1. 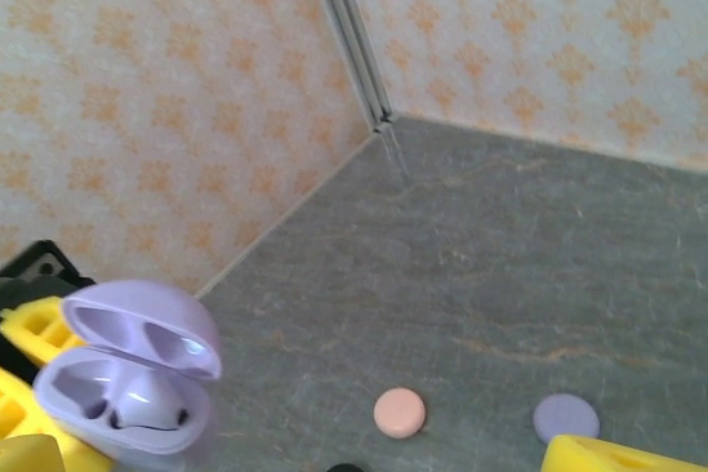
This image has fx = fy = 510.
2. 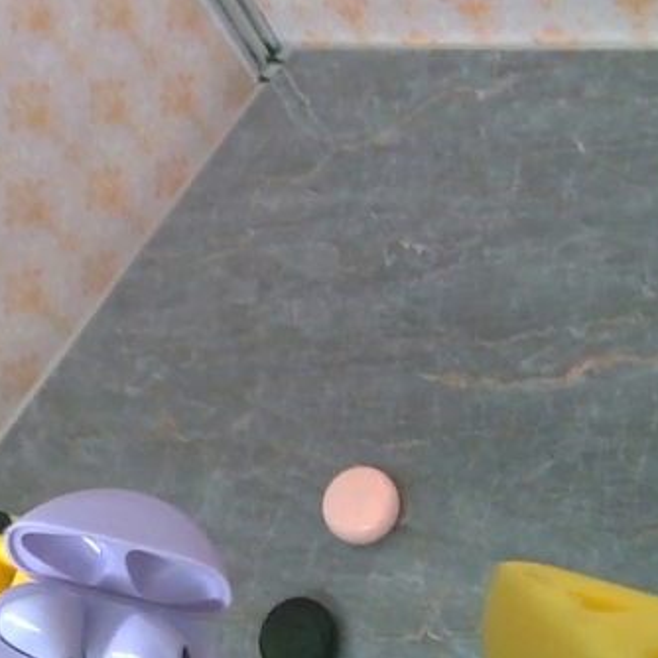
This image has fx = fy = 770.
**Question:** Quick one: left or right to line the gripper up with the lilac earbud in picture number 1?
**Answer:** left

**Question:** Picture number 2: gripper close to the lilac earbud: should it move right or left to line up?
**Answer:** left

